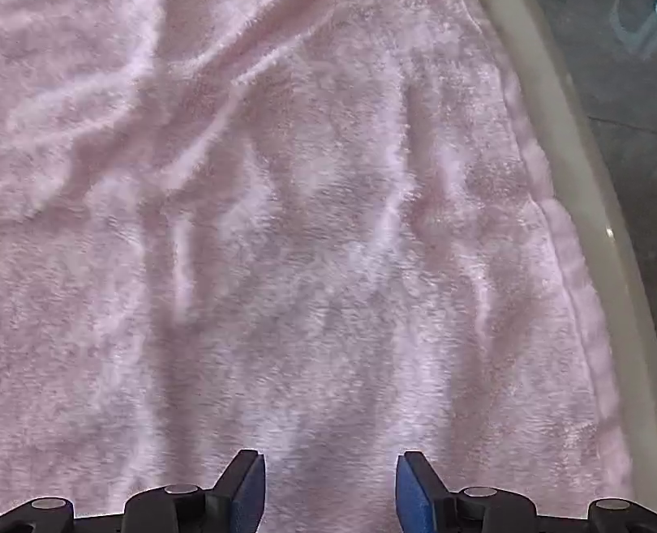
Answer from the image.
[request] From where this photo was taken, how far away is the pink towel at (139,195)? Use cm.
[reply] about 22 centimeters
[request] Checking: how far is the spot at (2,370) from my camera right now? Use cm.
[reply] about 18 centimeters
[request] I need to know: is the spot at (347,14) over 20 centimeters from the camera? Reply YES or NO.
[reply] YES
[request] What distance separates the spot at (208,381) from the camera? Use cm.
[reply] about 19 centimeters
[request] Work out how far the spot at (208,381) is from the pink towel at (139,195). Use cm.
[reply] about 8 centimeters
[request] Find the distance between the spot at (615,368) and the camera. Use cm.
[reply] about 22 centimeters
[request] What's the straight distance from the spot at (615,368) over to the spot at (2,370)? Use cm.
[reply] about 22 centimeters
